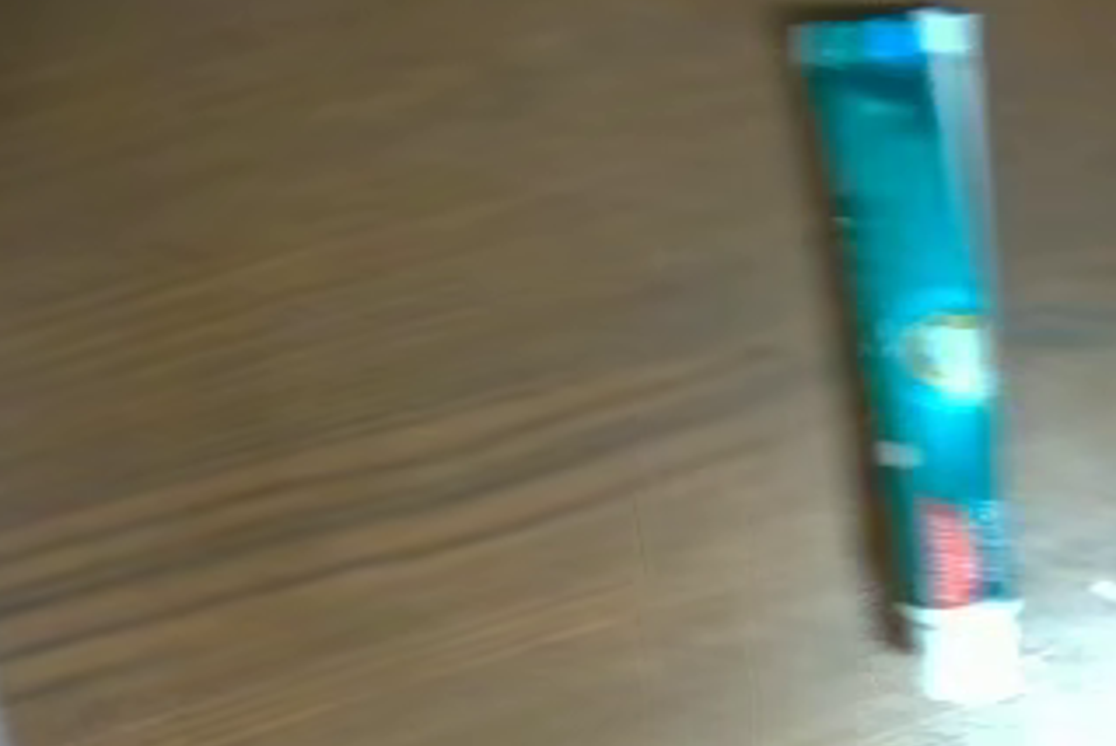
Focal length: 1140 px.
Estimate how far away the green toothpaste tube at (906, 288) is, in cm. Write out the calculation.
Physical span ≈ 15.2 cm
Opposite edges: (884, 15), (941, 699)
Span in pixels = √((941 − 884)² + (699 − 15)²) = 686 px
Distance = focal length × physical span / span in pixels = 1140 × 15.2 / 686 = 25.3 cm
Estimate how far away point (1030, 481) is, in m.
0.262
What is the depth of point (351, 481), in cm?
24.3
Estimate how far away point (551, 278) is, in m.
0.241
